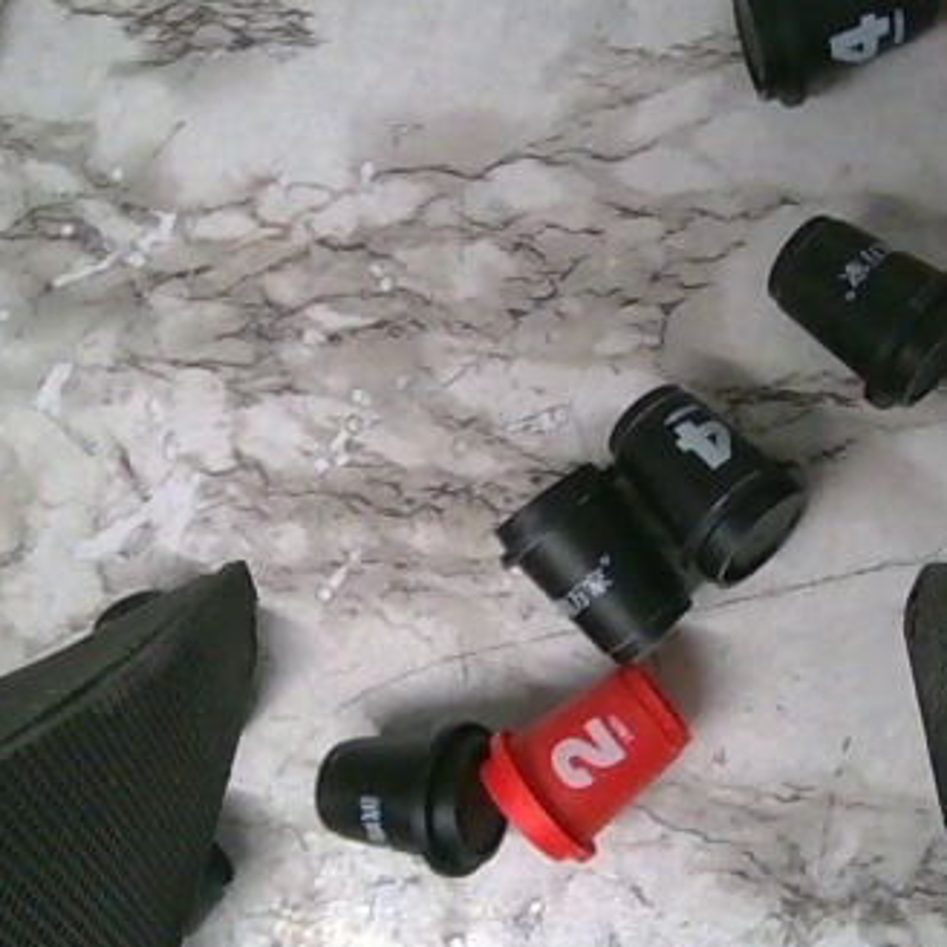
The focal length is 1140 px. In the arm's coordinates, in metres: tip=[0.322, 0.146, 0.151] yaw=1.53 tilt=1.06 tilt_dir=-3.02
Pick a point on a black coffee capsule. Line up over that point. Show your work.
Black coffee capsule: at (723, 500)
Spot straight below the gripper: (737, 623)
Gap right in the picture ≈ 0.004 m
Gap up in the picture ≈ 0.026 m
Picture right, in the arm's axes = (cos(yaw), sin(yaw)) = (cos(1.53), sin(1.53)) = (0.041, 0.999)
Picture up, in the arm's axes = (-sin(yaw), cos(yaw)) = (-0.999, 0.041)
Move = gap right · picture right + gap up · picture up = 0.004 · (0.041, 0.999) + 0.026 · (-0.999, 0.041) = (-0.026, 0.005) m
New position = tip + move = (0.322, 0.146) + (-0.026, 0.005) = (0.296, 0.151) m
Distance to move = √((-0.026)² + 0.005²) = 0.026 m
Already lined up (within 0.02 m)? 0.026 ≥ 0.02, so no
